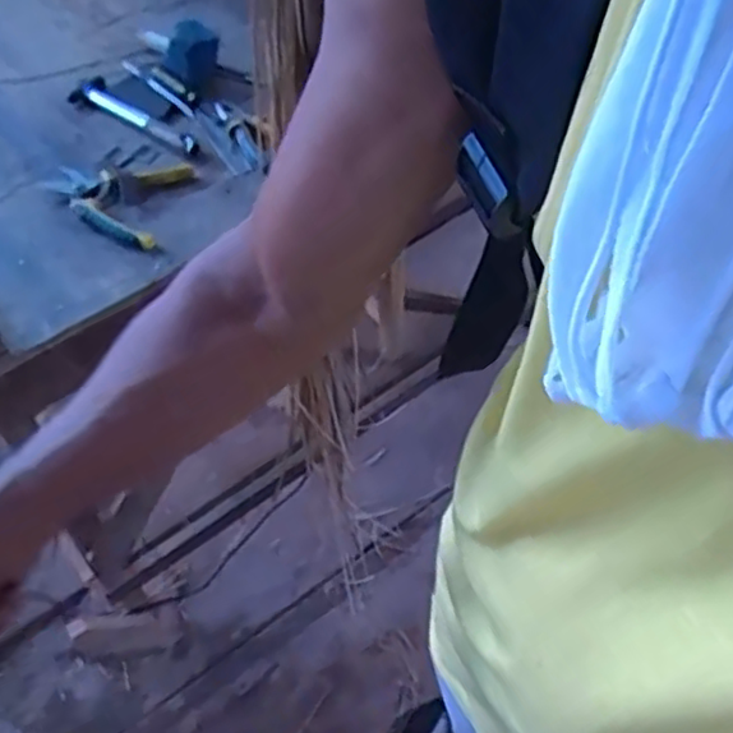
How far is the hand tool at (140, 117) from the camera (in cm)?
96.5
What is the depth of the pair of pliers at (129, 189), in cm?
90.0
